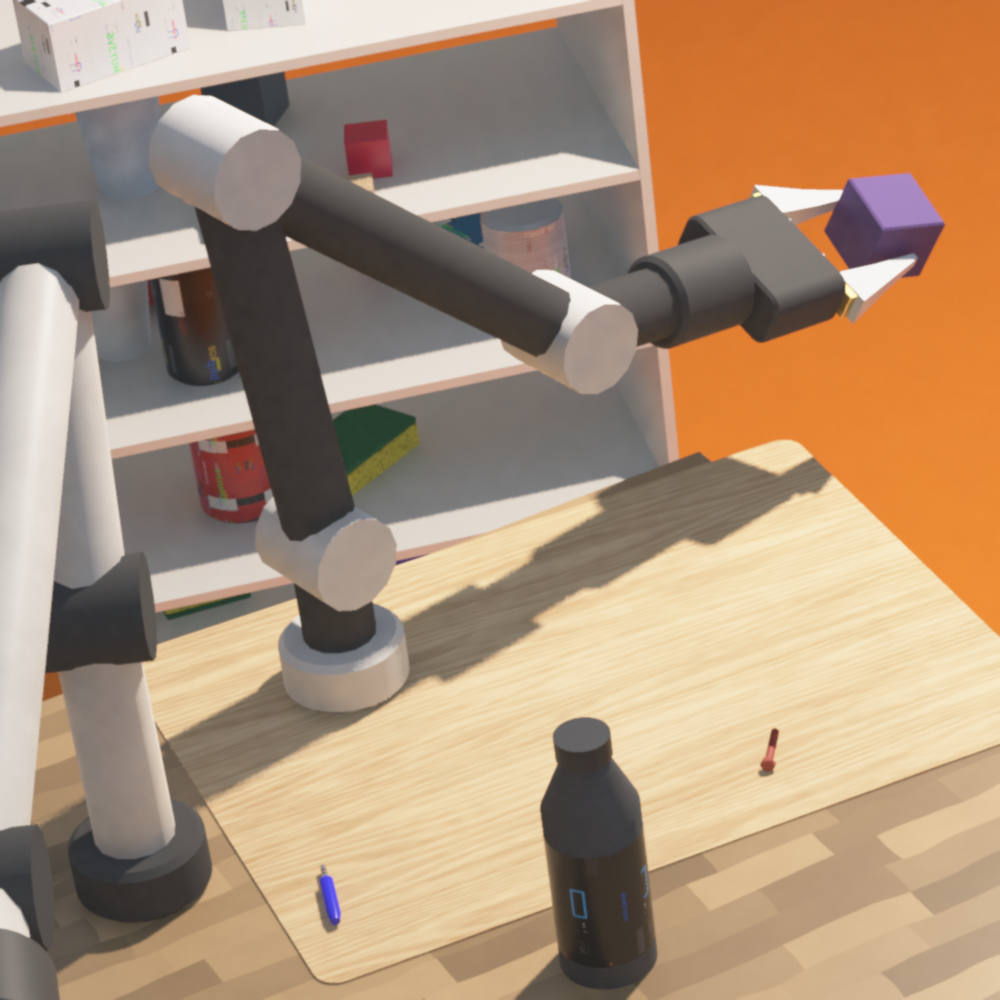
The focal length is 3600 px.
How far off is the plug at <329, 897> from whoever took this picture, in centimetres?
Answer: 198 cm
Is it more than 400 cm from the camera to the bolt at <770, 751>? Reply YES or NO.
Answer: NO
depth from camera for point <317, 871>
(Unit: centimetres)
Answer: 201 cm
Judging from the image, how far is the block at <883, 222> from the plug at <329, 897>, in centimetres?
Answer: 60 cm
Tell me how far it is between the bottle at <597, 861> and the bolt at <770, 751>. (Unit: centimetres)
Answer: 22 cm
